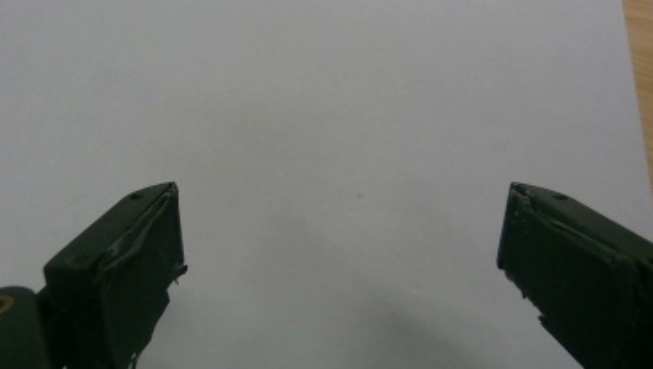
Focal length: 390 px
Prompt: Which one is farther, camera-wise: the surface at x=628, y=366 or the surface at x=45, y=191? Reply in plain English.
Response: Of the surface at x=628, y=366 and the surface at x=45, y=191, the one sitting further away is the surface at x=45, y=191.

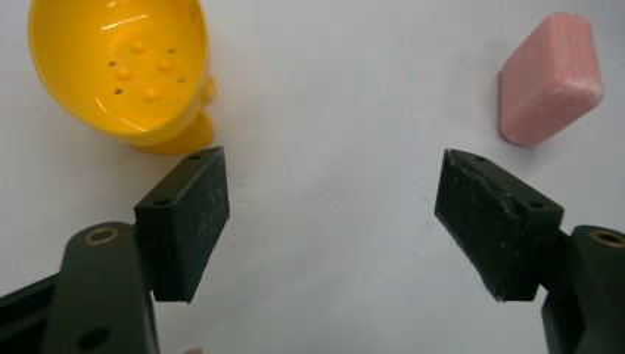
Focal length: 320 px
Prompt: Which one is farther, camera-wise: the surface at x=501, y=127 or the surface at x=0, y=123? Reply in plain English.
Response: Of the surface at x=501, y=127 and the surface at x=0, y=123, the one sitting further away is the surface at x=501, y=127.

